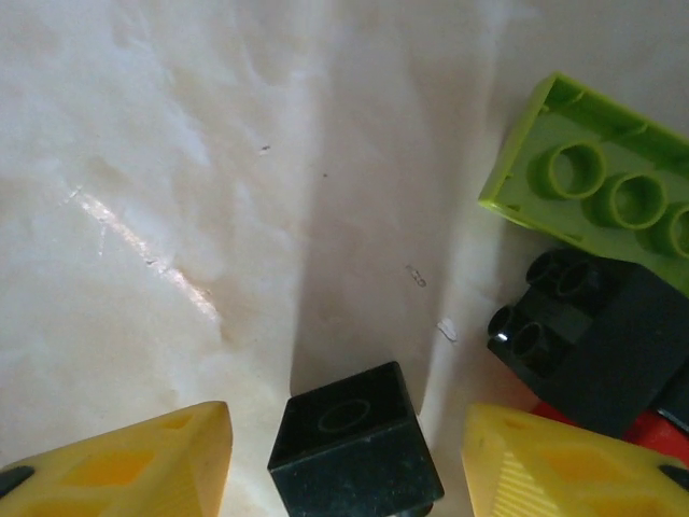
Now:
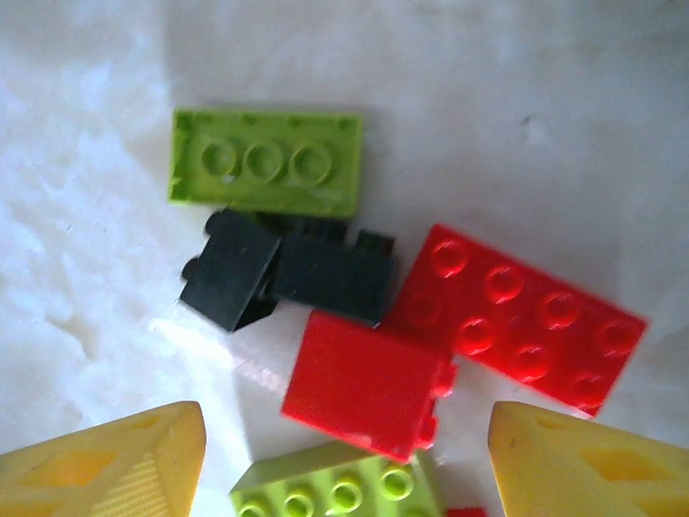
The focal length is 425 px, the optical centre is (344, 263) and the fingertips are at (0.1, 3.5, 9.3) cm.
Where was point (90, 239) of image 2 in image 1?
[296, 178]
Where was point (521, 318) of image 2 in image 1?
out of view
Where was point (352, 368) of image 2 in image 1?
out of view
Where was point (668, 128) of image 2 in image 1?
out of view
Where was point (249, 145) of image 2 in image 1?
[632, 171]
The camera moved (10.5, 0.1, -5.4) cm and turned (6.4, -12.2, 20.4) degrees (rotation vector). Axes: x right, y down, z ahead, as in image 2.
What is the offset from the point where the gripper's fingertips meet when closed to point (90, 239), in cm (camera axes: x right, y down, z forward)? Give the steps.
In image 1: (296, 178)
Lens distortion: small
Without the rotation = (296, 178) rotated by (-6.4, 12.2, -20.4) degrees = (367, 232)
Disparity in x = 367 − 90 = 277 px
Pixels from centre = 367 − 344 = 23 px
Depth = (focal length × move right − pixels from centre × move ahead) ÷ disparity = (425 × 10.5 − 23 × (-5.4)) ÷ 277 = (4462.5 − (-124.2)) ÷ 277 = 4586.7 ÷ 277 = 16.6 cm
Right of the camera = (x − centre x) × depth ÷ focal length = (90 − 344) × 16.6 ÷ 425 = -9.9 cm
Down from the camera = (y − centre y) × depth ÷ focal length = (239 − 263) × 16.6 ÷ 425 = -0.9 cm
Offset = (right, down, depth) − fingertips = (-9.9, -0.9, 16.6) − (0.1, 3.5, 9.3) = (-10.0, -4.4, 7.3) cm
Between the fingers? no
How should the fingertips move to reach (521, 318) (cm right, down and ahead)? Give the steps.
In image 1: out of view, so can't triangulate
Depth ≈ 11.4 cm
Right of the camera = (x − centre x) × depth ÷ focal length = (521 − 344) × 11.4 ÷ 425 = 4.7 cm
Down from the camera = (y − centre y) × depth ÷ focal length = (318 − 263) × 11.4 ÷ 425 = 1.5 cm
Offset = (right, down, depth) − fingertips = (4.7, 1.5, 11.4) − (0.1, 3.5, 9.3) = (4.6, -2.0, 2.1) cm
Between the fingers? no
